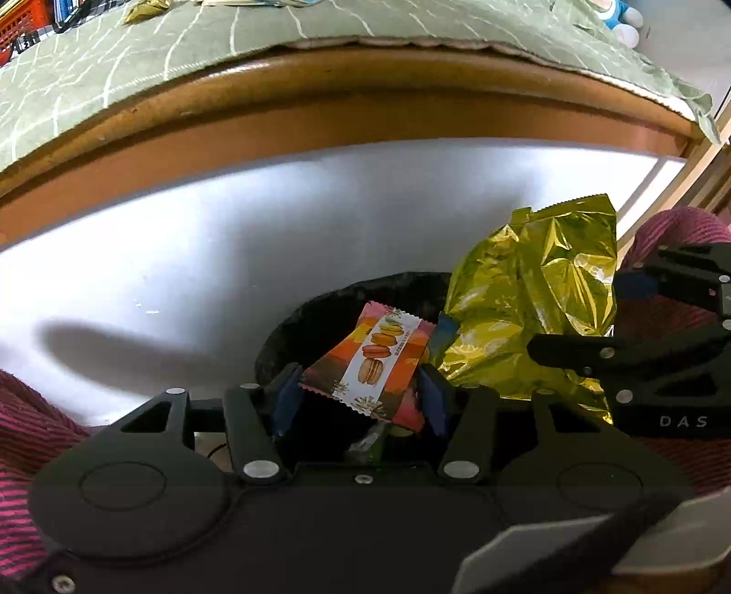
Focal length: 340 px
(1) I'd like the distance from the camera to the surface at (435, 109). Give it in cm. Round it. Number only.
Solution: 17
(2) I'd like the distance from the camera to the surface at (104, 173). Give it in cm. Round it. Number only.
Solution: 14
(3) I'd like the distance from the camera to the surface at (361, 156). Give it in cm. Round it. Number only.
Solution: 22
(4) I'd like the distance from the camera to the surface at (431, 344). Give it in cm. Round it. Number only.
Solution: 17
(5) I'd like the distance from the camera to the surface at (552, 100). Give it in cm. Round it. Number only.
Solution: 18
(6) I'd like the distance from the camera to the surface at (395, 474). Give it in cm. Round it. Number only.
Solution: 6
